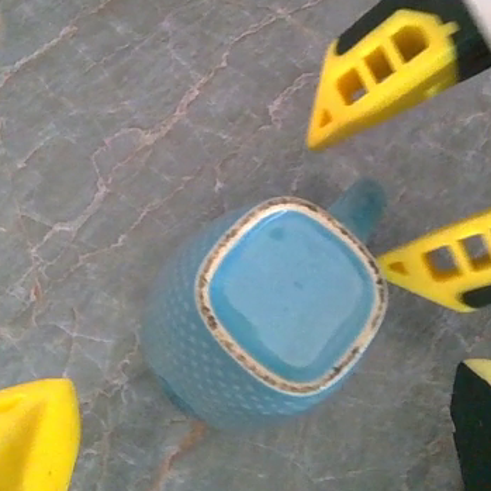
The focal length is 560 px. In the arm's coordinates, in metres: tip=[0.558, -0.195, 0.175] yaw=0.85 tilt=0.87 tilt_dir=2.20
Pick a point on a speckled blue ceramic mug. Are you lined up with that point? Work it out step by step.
Speckled blue ceramic mug: pixel (268, 303)
Going straight down, the gripper lands at: (211, 398)
Gap right in the image ≈ 0.013 m
Gap up in the image ≈ 0.023 m
Image right, in the arm's axes = (cos(yaw), sin(yaw)) = (cos(0.85), sin(0.85)) = (0.660, 0.751)
Image up, in the arm's axes = (-sin(yaw), cos(yaw)) = (-0.751, 0.660)
Move = gap right · image right + gap up · image up = 0.013 · (0.660, 0.751) + 0.023 · (-0.751, 0.660) = (-0.009, 0.025) m
New position = tip + move = (0.558, -0.195) + (-0.009, 0.025) = (0.549, -0.170) m
Length of the move = √((-0.009)² + 0.025²) = 0.027 m
Lined up (within 0.02 m)? 0.027 ≥ 0.02, so no
